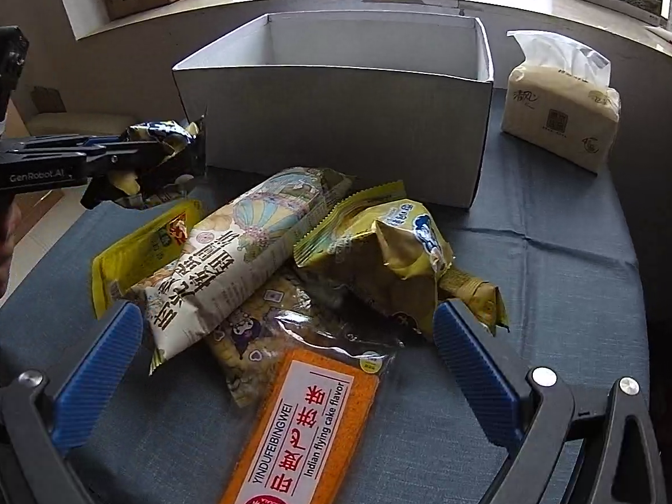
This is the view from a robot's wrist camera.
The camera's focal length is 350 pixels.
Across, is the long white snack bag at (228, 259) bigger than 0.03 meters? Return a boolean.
true
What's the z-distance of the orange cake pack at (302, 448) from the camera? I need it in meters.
0.153 meters
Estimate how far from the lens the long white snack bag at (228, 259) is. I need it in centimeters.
20.4 centimeters
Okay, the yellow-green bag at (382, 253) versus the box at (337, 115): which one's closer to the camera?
the yellow-green bag
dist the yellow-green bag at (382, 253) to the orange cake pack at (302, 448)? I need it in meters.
0.117 meters
